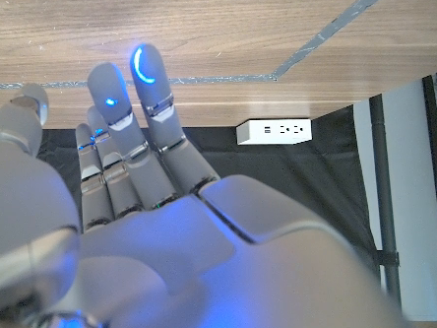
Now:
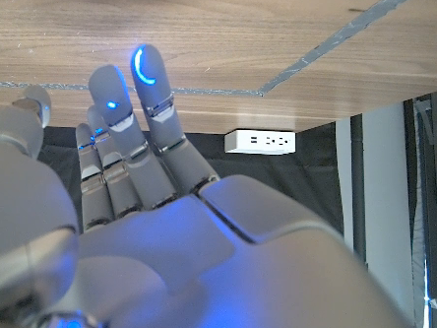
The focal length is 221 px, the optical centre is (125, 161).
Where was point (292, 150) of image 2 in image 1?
[309, 138]
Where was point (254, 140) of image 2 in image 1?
[267, 130]
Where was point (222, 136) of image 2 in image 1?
[234, 128]
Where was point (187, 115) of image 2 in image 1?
[197, 107]
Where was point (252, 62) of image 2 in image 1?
[265, 43]
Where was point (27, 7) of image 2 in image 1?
[37, 0]
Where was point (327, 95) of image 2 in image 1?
[345, 74]
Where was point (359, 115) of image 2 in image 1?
[379, 96]
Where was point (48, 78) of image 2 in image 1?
[58, 76]
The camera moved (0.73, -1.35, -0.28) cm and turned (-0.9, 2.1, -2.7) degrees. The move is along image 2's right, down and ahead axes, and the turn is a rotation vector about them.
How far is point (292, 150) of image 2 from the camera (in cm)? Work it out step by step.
Same point in image 1: (309, 138)
Lens distortion: small
With the camera's turn undone = (309, 138) rotated by (0.9, -2.1, 2.7) degrees = (297, 143)
Parallax in y = 143 - 150 = -7 px, too small to triangulate
Depth by eye ≈ 52.5 cm
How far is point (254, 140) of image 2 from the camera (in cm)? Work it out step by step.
Same point in image 1: (267, 130)
Lens distortion: small
With the camera's turn undone = (267, 130) rotated by (0.9, -2.1, 2.7) degrees = (257, 134)
Parallax in y = 134 - 140 = -6 px, too small to triangulate
Depth by eye ≈ 51.8 cm
